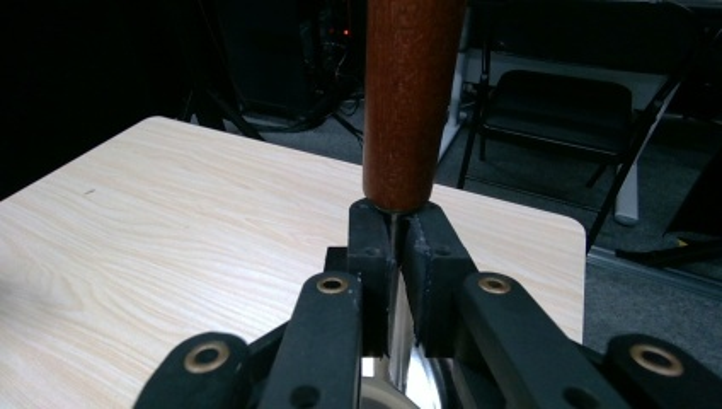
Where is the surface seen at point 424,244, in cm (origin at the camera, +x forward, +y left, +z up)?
(8.4, -1.5, -0.9)

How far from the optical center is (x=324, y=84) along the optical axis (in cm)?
165.4

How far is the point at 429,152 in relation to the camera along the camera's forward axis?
8.9cm

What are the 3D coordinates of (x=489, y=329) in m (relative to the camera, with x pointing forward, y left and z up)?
(0.062, -0.022, -0.021)

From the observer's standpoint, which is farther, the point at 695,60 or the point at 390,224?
the point at 695,60

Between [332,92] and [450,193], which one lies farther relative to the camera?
[332,92]

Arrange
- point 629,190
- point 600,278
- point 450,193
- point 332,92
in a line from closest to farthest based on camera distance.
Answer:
point 450,193 → point 600,278 → point 629,190 → point 332,92

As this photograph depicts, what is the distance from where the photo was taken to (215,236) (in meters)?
0.473

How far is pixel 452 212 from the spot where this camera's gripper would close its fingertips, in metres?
0.390

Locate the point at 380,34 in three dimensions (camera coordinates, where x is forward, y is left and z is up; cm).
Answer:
(7.6, -0.4, 3.5)

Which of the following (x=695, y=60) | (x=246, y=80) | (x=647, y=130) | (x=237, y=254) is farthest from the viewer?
(x=246, y=80)

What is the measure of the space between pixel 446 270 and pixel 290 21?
4.753ft

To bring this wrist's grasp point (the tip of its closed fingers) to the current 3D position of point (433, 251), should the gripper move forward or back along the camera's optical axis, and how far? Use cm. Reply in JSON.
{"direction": "back", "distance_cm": 3.2}

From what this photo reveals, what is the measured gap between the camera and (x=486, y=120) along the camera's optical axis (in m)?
1.028

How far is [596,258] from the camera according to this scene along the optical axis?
3.642 ft

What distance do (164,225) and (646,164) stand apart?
1683mm

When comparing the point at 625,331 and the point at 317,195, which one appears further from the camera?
the point at 625,331

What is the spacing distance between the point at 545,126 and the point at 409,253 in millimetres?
1027

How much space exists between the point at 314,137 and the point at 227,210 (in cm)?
116.4

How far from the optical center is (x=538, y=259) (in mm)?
426

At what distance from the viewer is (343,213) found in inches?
19.41

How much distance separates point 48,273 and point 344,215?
365 mm

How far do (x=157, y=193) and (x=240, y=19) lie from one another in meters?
1.080

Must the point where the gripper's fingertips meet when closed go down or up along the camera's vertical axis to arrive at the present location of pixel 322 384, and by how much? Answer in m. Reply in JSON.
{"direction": "down", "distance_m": 0.016}

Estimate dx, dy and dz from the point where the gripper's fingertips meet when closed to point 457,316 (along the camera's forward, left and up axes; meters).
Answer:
(-0.034, -0.012, -0.015)

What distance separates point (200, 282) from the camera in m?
0.423

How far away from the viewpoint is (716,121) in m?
1.520
